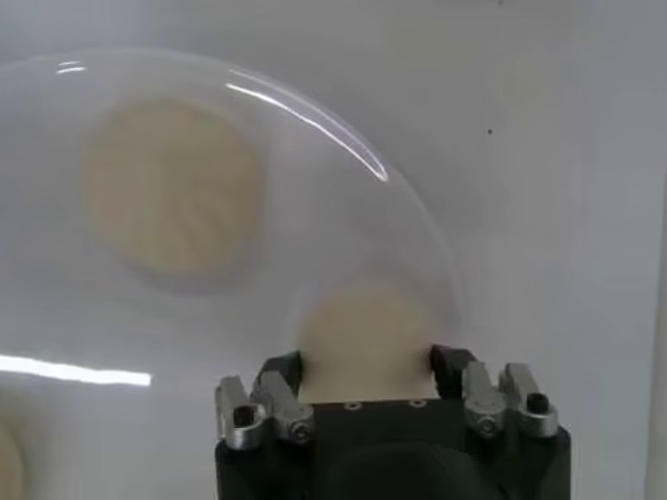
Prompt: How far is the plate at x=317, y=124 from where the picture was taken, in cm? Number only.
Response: 24.6

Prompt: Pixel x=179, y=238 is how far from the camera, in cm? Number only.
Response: 25.2

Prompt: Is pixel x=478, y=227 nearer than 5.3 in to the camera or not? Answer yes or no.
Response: No

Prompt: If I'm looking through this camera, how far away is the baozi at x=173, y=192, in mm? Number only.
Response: 247

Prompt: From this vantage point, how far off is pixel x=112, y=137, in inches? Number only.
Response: 9.4

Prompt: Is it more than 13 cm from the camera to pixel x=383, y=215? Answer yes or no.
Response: Yes

